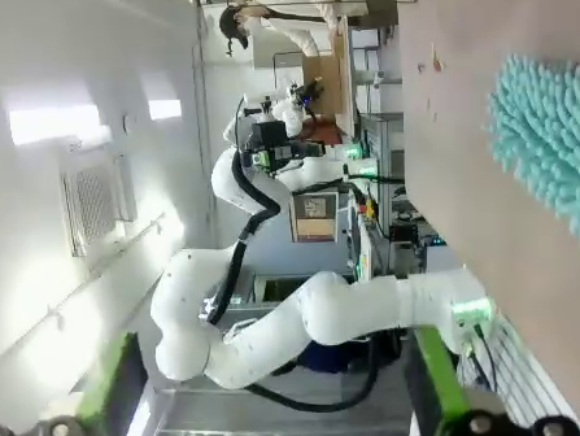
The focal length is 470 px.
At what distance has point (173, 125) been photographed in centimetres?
542.4

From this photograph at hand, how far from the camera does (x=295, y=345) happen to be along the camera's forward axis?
100.4cm

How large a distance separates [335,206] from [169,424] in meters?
2.508

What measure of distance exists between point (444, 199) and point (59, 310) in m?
2.659

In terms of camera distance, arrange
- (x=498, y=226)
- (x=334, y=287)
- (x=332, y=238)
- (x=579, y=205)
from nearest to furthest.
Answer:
(x=579, y=205), (x=498, y=226), (x=334, y=287), (x=332, y=238)

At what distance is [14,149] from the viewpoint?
2356 millimetres

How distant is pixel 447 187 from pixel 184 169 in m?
5.375

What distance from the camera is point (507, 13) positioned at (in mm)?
438

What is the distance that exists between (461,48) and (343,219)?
9.500 feet

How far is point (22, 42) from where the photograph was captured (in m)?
2.402

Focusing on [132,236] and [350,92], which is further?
[132,236]

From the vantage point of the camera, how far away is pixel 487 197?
0.575m

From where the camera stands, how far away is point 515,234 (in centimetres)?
48.9

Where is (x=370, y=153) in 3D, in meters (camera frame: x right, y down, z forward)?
(0.469, -0.371, 2.676)

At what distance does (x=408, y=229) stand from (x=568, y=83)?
7.310 feet

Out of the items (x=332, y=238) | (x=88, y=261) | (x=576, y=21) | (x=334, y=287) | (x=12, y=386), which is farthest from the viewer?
(x=332, y=238)

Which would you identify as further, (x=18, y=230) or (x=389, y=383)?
(x=389, y=383)

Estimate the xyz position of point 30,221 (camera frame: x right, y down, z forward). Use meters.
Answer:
(-1.541, 0.028, 2.493)

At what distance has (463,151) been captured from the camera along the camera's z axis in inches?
25.78

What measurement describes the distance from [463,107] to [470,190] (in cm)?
12.0

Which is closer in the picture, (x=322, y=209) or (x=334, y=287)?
(x=334, y=287)

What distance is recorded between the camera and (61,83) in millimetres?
2904

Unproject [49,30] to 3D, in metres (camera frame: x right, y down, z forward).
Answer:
(-1.628, -1.276, 2.720)
